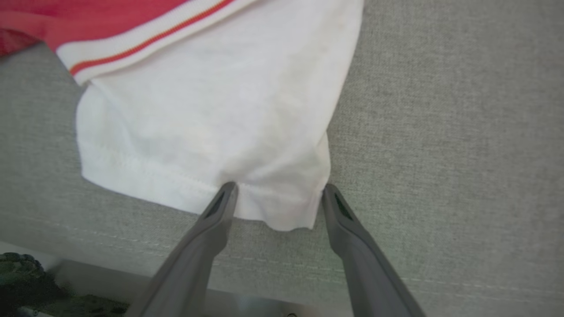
- Guess how far the spot at pixel (157, 251) is from the lens. Use m. No need to be exact. Return JSON.
- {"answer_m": 0.12}
- Is the spot at pixel (61, 70) more than 0.06 metres from where the picture was taken? Return JSON.
- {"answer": true}
- Say how far the spot at pixel (61, 70) is from the spot at pixel (157, 251). Use m. No need to be exact. Return JSON.
- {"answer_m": 0.12}
